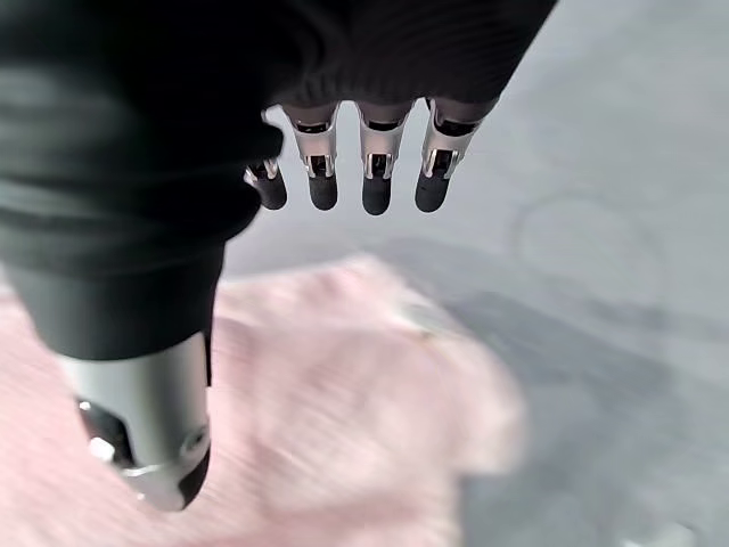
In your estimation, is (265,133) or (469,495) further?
(469,495)

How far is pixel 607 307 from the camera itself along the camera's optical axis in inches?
13.14

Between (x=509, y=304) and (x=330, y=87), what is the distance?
26.9 centimetres

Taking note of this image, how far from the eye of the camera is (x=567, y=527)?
1.063 ft

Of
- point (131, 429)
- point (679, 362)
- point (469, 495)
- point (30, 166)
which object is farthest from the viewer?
point (679, 362)

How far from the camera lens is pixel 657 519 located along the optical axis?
361 millimetres

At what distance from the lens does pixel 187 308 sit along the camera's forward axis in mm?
68

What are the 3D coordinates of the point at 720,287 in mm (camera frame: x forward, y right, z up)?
(383, 403, 4)

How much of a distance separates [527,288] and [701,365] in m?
0.244

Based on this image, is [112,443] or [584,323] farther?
[584,323]

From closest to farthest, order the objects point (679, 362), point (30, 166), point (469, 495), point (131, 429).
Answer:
point (30, 166), point (131, 429), point (469, 495), point (679, 362)

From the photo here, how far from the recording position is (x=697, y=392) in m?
0.374

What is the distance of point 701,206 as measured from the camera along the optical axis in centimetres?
37.0

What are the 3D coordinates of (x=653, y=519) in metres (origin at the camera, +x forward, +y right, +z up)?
(0.359, 0.311, -0.231)

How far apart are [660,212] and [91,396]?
1.526 ft

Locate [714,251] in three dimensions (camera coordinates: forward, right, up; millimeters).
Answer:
(378, 392, 43)

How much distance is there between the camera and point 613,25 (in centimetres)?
32.7

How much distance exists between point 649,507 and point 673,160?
1.145ft

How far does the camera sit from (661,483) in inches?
14.22

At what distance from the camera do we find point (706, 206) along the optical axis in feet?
1.223

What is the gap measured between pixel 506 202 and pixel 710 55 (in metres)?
0.324

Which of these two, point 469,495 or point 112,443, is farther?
point 469,495
